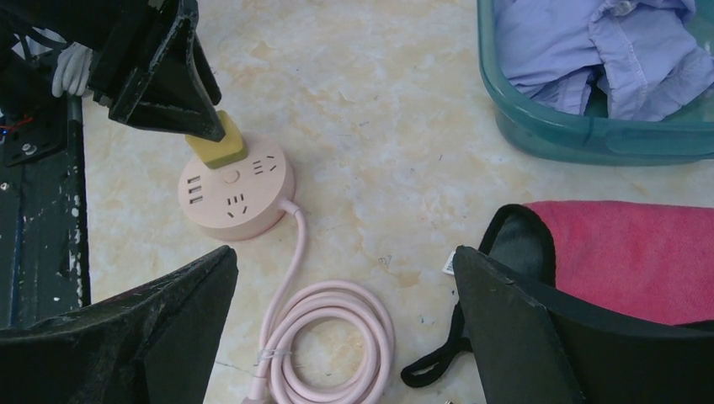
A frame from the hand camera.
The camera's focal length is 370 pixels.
> Please estimate the fingertips' distance from the socket.
(1) 219 millimetres
(2) 318 millimetres
(1)
> how much do we shift the wrist sideways to center the fingers on the yellow plug
(1) left 123 millimetres
(2) right 123 millimetres
(1)
> Report the distance the yellow plug lies ahead of the fingertips along the gripper's heading.
(1) 363 millimetres
(2) 1596 millimetres
(3) 173 millimetres
(4) 761 millimetres
(3)
